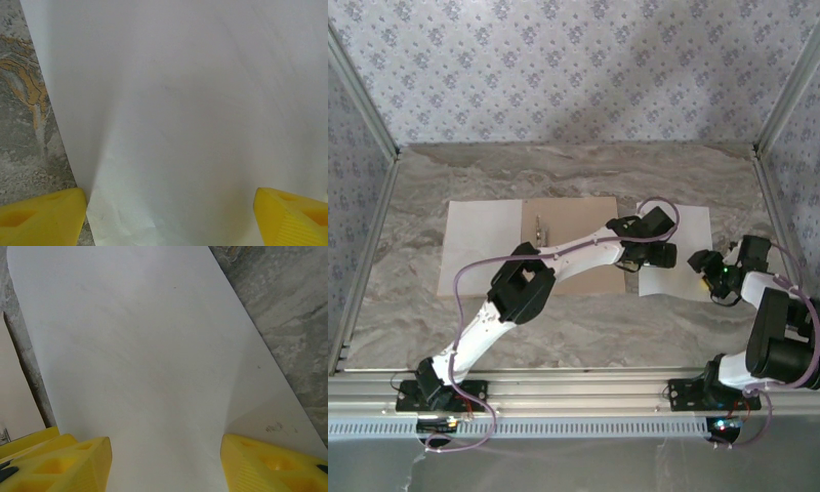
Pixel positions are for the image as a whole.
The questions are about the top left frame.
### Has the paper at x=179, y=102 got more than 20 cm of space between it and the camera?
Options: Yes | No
No

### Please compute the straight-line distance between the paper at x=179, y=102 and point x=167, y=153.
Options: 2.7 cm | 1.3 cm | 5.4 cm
2.7 cm

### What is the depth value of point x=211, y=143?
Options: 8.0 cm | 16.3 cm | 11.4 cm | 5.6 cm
11.4 cm

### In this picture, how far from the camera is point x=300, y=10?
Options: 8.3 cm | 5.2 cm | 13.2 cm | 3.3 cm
13.2 cm

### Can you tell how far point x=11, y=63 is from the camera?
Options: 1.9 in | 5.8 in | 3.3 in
3.3 in

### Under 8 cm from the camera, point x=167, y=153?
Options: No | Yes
No

